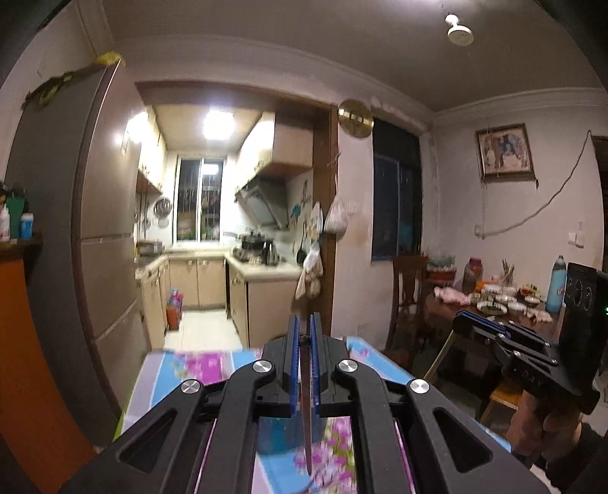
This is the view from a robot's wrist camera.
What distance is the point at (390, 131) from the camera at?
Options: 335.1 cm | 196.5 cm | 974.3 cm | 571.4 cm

196.5 cm

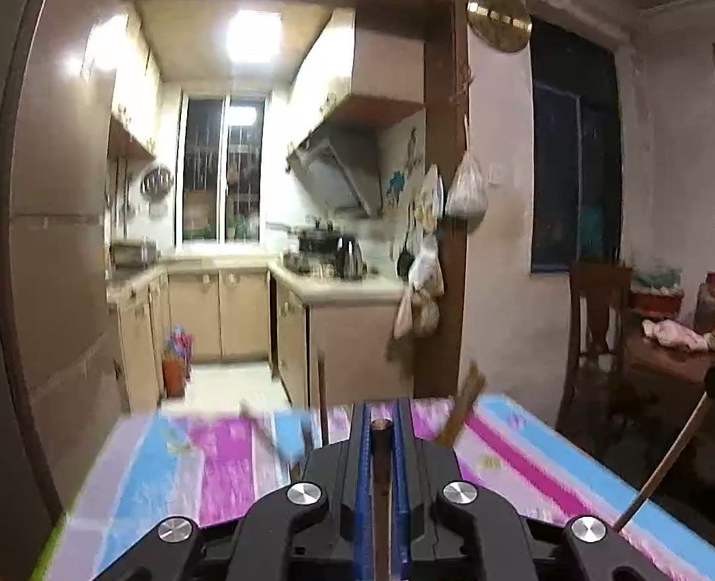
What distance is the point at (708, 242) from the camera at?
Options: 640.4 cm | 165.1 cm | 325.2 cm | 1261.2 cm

165.1 cm

